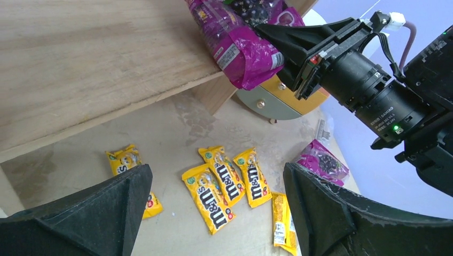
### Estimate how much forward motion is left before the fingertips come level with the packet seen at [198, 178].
144 mm from the fingertips.

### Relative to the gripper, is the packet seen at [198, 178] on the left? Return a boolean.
True

